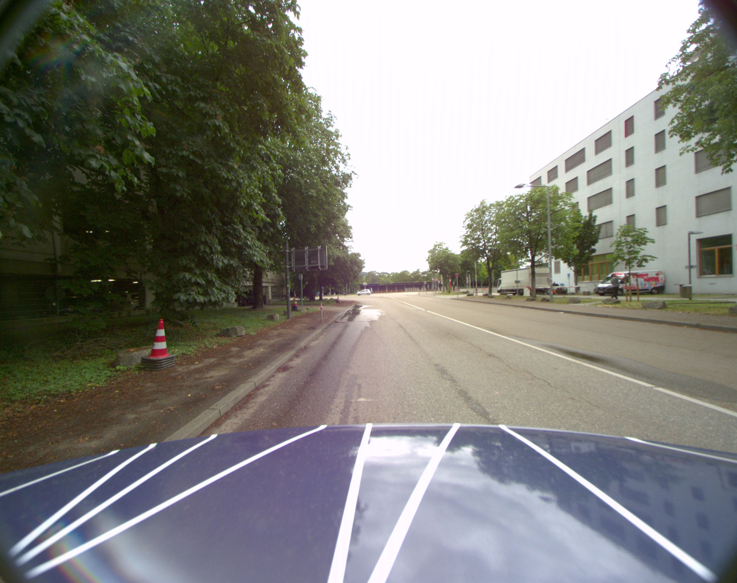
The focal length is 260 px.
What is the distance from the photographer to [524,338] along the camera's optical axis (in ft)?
27.1

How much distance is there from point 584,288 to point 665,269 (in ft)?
31.9

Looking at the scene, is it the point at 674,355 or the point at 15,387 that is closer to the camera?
the point at 15,387

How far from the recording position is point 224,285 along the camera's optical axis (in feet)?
26.3

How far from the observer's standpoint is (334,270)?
31543 mm

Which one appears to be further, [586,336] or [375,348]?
[586,336]

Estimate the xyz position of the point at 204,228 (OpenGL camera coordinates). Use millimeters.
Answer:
(-4497, 1786, -7023)

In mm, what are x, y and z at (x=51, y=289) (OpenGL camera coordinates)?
(-6747, 111, -5475)

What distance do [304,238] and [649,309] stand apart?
21.3m

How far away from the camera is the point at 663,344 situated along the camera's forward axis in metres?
6.66

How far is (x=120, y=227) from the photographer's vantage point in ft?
20.4

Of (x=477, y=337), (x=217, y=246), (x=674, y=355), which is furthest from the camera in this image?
(x=477, y=337)

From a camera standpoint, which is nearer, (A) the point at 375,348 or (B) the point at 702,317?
(A) the point at 375,348

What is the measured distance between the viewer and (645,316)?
10612 mm

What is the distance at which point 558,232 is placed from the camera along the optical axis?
70.0ft

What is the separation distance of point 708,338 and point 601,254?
109 feet

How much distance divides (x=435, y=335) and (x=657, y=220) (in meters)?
33.1

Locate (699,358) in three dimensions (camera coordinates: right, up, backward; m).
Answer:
(6.99, -1.36, -5.49)

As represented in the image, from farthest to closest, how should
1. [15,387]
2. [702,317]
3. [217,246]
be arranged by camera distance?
[702,317], [217,246], [15,387]

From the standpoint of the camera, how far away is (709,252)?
23.3m

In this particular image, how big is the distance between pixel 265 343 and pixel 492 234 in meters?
27.9

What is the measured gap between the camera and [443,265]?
45.1 metres

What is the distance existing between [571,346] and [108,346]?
1155 cm
